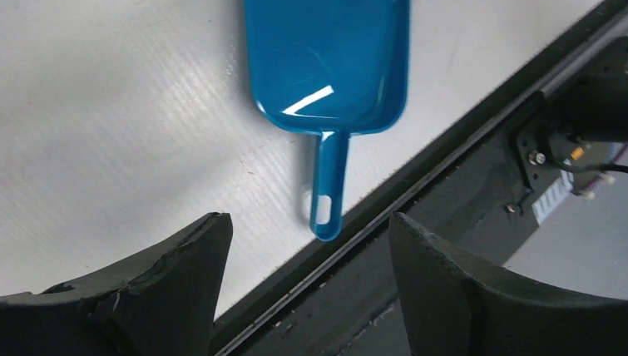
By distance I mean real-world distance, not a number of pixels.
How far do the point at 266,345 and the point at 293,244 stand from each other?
81 millimetres

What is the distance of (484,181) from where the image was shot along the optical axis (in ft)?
1.124

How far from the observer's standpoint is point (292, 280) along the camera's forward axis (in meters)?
0.273

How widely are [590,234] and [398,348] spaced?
0.967 feet

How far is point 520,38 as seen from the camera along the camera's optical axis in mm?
329

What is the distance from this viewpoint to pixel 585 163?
39.2cm

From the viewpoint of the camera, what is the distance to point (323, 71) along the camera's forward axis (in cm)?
25.0

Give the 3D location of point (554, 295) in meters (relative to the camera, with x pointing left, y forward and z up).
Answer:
(-0.045, 0.067, -0.022)

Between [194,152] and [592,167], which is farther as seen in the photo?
[592,167]

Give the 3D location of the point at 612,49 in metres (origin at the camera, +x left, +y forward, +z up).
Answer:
(-0.327, 0.393, 0.141)

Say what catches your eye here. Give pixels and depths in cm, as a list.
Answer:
- dustpan (328,48): 24.9 cm

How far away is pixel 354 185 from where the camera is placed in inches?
10.96

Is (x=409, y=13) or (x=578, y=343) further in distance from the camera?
(x=409, y=13)

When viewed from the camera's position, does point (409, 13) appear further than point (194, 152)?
Yes

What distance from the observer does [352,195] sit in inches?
10.98

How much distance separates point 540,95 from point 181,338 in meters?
0.386

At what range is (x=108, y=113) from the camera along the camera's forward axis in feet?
0.660

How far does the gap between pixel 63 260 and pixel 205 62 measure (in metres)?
0.140
